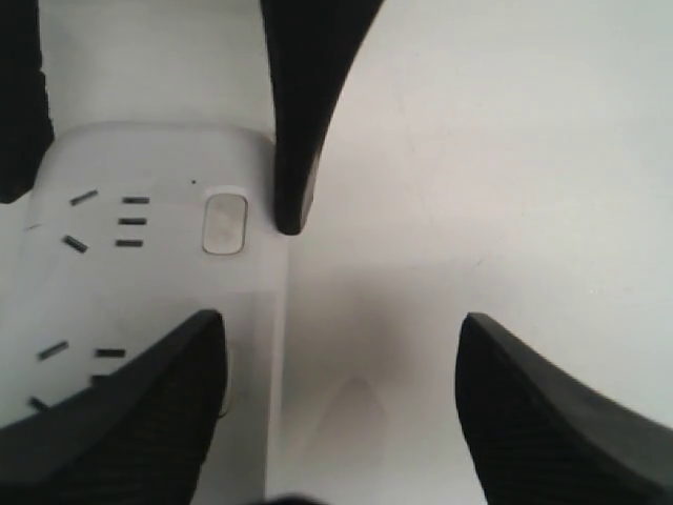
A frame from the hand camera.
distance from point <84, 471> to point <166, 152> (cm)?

11.0 centimetres

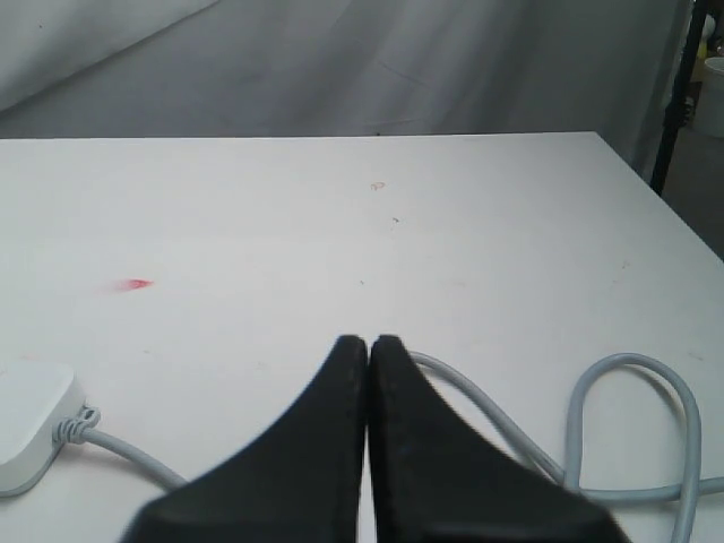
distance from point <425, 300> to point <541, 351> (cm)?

9.0 centimetres

